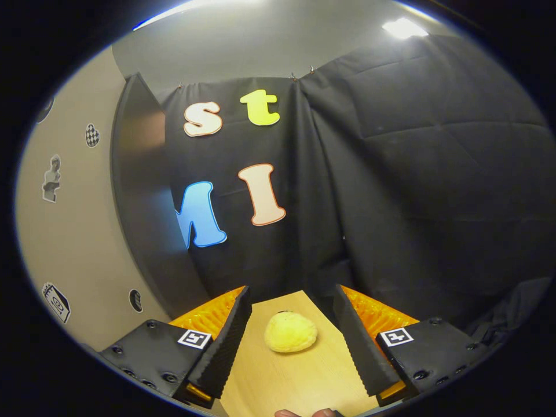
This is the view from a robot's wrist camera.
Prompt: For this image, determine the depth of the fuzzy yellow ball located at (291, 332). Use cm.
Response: approximately 17.9 cm

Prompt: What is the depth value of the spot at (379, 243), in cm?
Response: approximately 31.3 cm

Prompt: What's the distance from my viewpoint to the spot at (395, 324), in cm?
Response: approximately 6.5 cm

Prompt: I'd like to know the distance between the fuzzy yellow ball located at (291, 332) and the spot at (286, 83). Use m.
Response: approximately 0.587 m

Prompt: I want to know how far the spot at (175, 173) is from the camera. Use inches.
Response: approximately 12.2 in

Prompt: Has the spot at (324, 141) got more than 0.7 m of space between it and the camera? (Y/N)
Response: N

